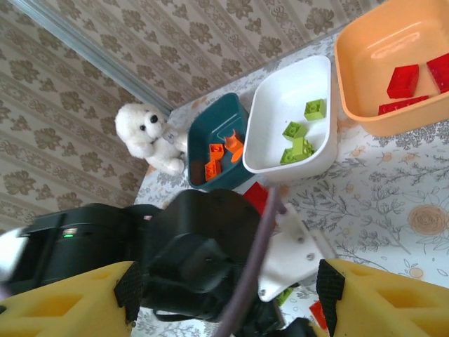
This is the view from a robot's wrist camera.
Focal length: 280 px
- closest between the orange container seen at <403, 31> and the stray red lego seen at <403, 84>: The stray red lego
- true length of the stray red lego seen at <403, 84>: 52 millimeters
- the teal container seen at <226, 116> depth: 712 millimeters
